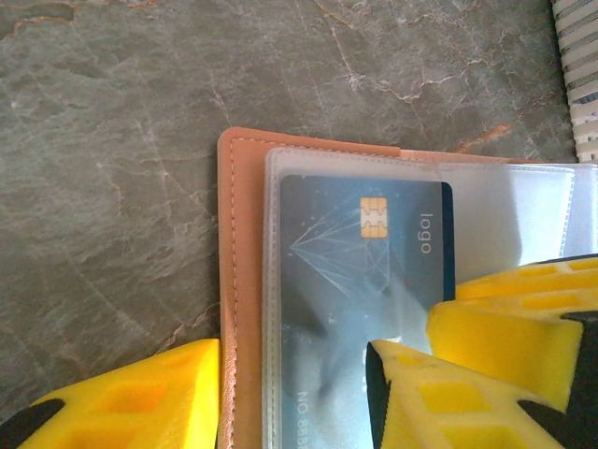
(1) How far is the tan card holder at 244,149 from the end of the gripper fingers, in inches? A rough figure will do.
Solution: around 2 inches
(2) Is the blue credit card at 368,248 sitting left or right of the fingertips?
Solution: right
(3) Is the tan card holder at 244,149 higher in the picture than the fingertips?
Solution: yes
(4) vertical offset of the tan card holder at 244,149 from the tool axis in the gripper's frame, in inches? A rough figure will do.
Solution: up: 2 inches
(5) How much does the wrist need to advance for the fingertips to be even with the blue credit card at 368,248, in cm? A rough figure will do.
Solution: around 2 centimetres
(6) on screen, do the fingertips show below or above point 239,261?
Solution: below
